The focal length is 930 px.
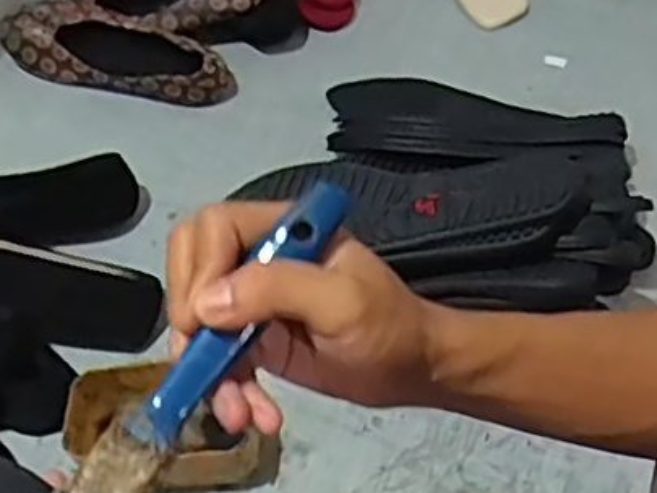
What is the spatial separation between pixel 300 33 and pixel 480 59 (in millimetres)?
180

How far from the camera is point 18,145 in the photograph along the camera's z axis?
87.1 centimetres

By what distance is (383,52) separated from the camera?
0.906 m

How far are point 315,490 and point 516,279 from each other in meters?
0.208

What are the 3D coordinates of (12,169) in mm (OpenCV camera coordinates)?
(-273, -66, 825)

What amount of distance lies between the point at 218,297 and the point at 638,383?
186mm

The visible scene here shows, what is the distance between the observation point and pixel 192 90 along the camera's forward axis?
874mm

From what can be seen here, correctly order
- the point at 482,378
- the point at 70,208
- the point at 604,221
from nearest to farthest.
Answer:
the point at 482,378 → the point at 604,221 → the point at 70,208

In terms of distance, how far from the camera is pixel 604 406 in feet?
1.289

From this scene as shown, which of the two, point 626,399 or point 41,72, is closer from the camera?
point 626,399

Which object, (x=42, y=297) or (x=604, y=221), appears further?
(x=42, y=297)

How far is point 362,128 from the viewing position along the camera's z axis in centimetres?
80.8

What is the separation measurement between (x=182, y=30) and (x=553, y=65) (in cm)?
35.9

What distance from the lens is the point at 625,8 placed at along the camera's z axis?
3.029 ft

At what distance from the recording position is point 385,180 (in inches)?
26.21

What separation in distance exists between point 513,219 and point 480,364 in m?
0.259

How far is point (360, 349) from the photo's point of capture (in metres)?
0.350

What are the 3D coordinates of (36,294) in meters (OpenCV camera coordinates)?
(-0.223, 0.037, 0.725)

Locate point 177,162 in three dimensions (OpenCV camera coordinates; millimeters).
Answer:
(-135, -75, 845)

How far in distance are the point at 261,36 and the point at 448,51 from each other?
18.3cm

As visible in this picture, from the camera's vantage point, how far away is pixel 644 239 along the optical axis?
73.2 centimetres

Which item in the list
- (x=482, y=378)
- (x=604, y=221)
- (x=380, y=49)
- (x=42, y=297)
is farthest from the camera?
(x=380, y=49)

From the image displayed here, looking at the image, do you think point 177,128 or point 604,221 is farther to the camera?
point 177,128
